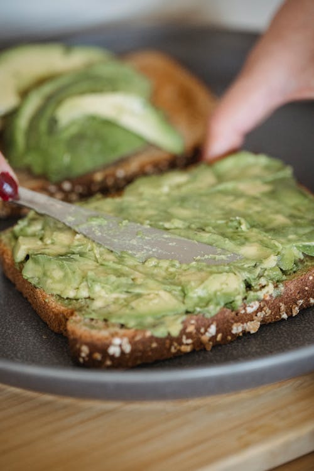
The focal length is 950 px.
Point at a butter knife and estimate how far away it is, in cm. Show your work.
Position in the image: (124, 232)
Edges: (14, 200), (238, 258)
Span in the image = √((238 - 14)² + (258 - 200)²) = 231 px
Real span ≈ 9.5 cm
Depth = focal length × real span / span in the image = 950 × 9.5 / 231 = 39.1 cm
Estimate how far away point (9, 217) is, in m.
0.469
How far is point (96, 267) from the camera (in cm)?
37.2
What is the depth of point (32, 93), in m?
0.491
